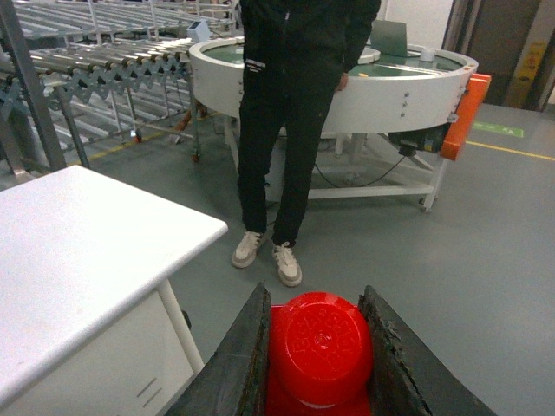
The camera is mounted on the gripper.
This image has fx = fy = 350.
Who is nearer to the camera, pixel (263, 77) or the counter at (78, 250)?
The counter at (78, 250)
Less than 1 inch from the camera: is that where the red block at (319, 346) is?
No
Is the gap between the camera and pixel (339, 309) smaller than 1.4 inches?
No
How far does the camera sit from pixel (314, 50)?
48.7 inches
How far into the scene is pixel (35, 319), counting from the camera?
18.3 inches
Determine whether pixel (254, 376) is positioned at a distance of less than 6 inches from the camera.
Yes
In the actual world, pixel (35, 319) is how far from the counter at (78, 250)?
5.9 inches
